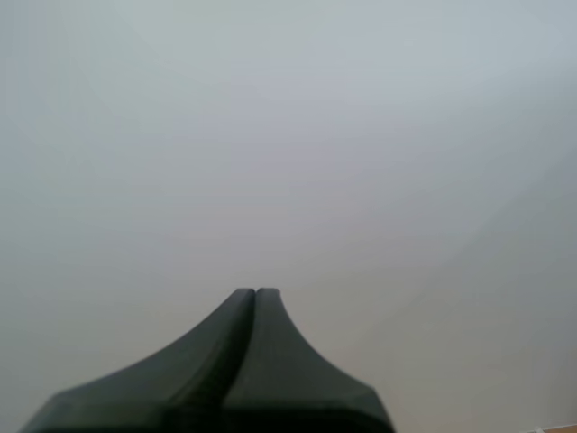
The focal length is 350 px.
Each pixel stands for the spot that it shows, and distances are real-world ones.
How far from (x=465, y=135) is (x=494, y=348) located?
0.358 m

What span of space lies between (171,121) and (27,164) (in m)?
0.204

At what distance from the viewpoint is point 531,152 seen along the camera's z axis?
54.8 centimetres

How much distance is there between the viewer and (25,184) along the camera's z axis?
47.8cm

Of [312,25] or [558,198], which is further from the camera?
[558,198]

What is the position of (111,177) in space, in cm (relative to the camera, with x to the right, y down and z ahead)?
(-25.8, -5.4, 48.9)

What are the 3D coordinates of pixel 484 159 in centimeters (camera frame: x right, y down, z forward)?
(29.4, -8.8, 54.1)

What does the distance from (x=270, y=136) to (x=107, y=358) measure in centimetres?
41.1

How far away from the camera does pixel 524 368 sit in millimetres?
594

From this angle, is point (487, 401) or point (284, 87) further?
point (487, 401)

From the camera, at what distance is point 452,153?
534 millimetres

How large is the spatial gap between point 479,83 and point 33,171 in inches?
25.74

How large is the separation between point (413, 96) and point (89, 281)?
1.793ft

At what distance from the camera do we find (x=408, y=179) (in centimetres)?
53.3

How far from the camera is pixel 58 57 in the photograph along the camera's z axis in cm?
45.9

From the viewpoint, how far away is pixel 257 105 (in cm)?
49.5

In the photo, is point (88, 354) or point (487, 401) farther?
point (487, 401)

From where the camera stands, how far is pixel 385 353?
1.856 ft

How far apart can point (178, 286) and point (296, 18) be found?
1.375 ft

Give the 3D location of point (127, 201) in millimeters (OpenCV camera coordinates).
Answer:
(-238, -20, 495)

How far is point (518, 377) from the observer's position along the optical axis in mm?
595
